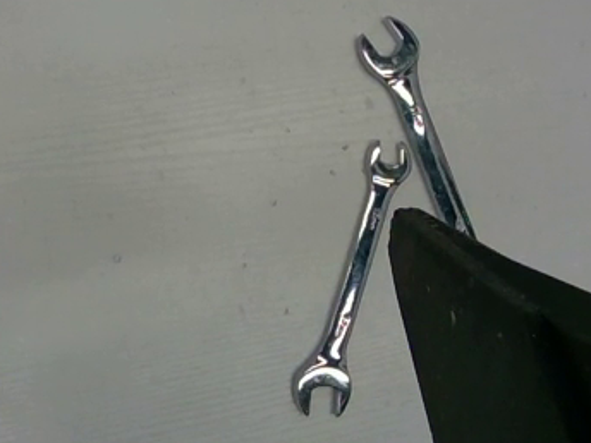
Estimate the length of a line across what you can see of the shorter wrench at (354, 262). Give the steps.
Physical span ≈ 12.1 cm
Edge pixels: (322, 385), (381, 161)
Span in pixels = √((381 - 322)² + (385 - 161)²) = 232 px
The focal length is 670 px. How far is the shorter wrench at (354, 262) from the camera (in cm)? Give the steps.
Depth = focal length × physical span / span in pixels = 670 × 12.1 / 232 = 34.9 cm
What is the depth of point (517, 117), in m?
0.382
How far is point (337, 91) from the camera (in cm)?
36.6
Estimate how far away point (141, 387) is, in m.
0.326
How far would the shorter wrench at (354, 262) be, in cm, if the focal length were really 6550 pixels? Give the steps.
Depth = focal length × physical span / span in pixels = 6550 × 12.1 / 232 = 341.6 cm
